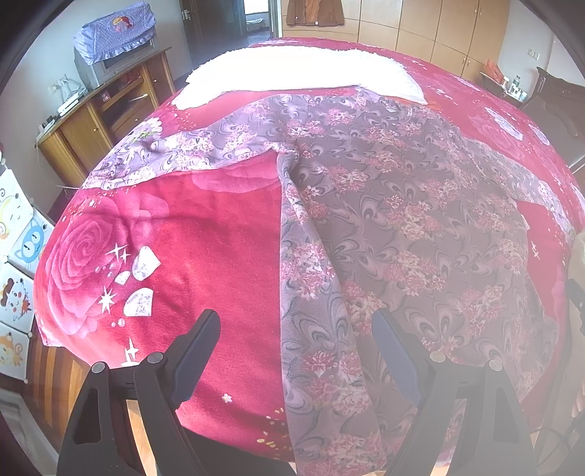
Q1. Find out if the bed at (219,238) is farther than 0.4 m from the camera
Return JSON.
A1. {"result": false}

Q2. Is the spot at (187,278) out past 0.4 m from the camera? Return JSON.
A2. {"result": false}

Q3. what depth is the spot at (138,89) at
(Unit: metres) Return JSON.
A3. {"result_m": 1.016}

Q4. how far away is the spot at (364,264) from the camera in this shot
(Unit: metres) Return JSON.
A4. {"result_m": 0.215}

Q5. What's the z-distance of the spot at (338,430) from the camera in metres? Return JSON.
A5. {"result_m": 0.130}

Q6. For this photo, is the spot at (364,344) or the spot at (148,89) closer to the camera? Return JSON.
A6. {"result": "spot at (364,344)"}

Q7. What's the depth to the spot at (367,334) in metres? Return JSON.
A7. {"result_m": 0.176}

